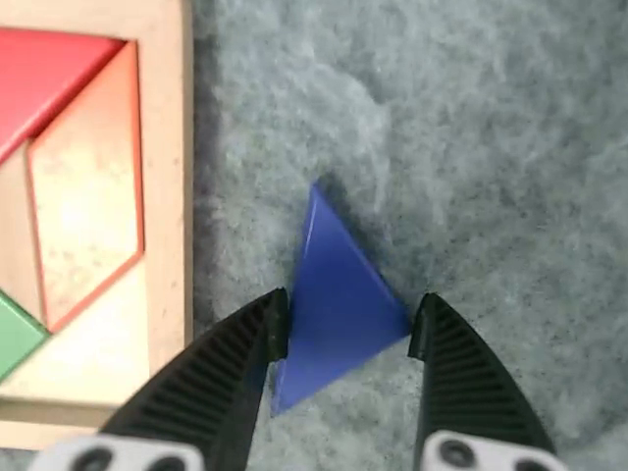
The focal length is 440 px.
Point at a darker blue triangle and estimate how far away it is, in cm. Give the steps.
Pixel: (339, 308)
Edges: (291, 299), (409, 322)
Span in the image = √((409 − 291)² + (322 − 299)²) = 120 px
Physical span ≈ 3.2 cm
Distance = focal length × physical span ÷ span in the image = 440 × 3.2 ÷ 120 = 11.7 cm
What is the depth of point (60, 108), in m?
0.100
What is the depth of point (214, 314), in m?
0.124
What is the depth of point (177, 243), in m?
0.109
